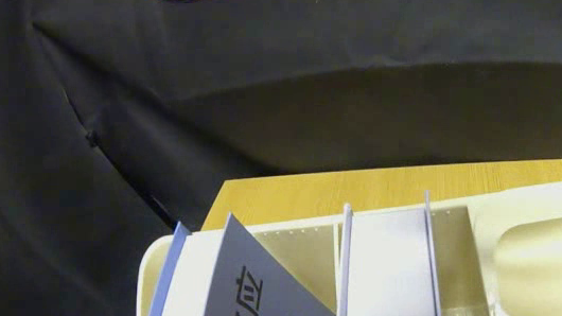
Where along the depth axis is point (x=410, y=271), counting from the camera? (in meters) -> 0.107 meters or so.
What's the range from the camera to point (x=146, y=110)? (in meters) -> 0.553 meters.
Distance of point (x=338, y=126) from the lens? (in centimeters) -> 45.1 centimeters from the camera.
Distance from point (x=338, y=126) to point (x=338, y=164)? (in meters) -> Just about 0.080 meters.
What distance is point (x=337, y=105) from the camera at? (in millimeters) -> 427 millimeters or so.
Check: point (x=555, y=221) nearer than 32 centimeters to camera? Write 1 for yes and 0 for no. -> 1
